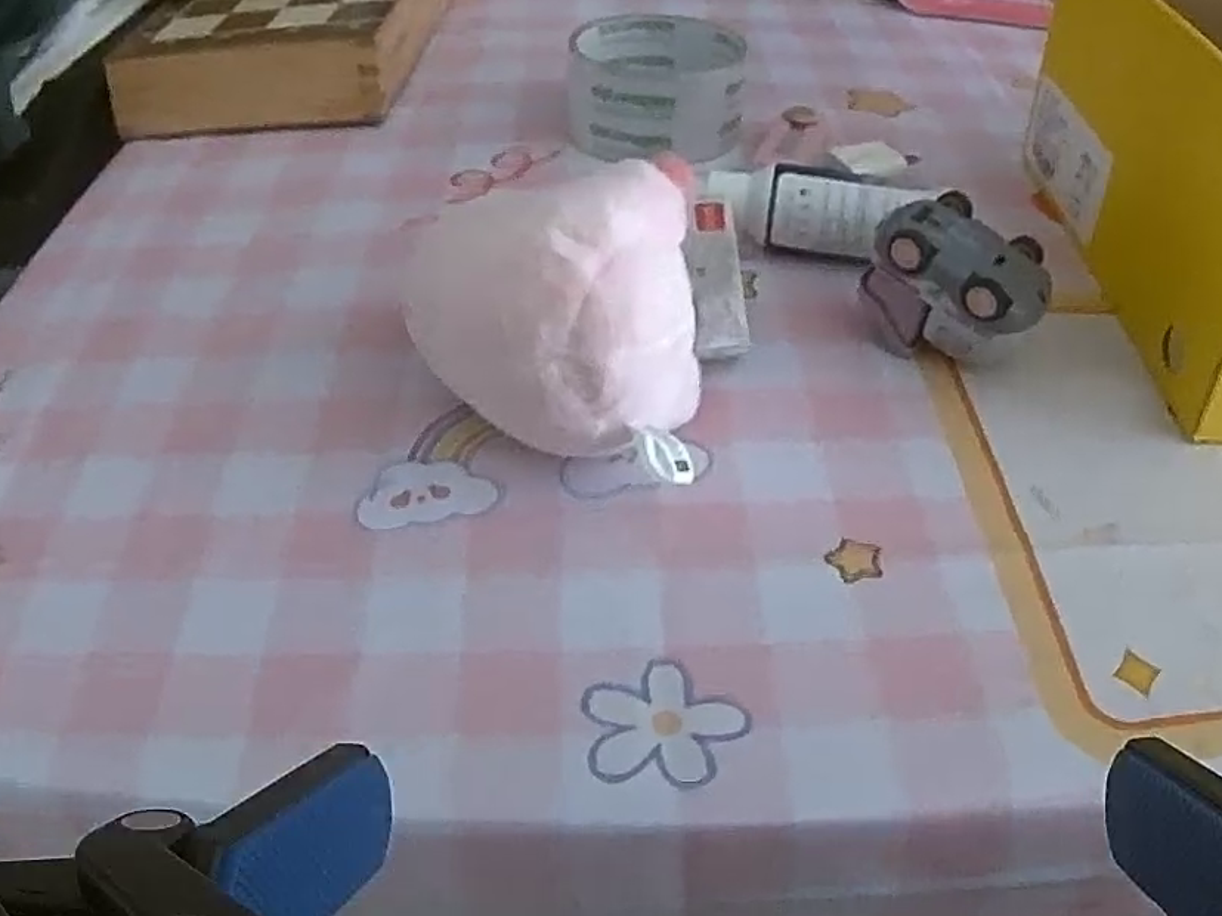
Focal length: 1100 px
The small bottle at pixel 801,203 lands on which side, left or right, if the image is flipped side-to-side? left
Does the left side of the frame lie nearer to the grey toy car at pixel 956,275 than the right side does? no
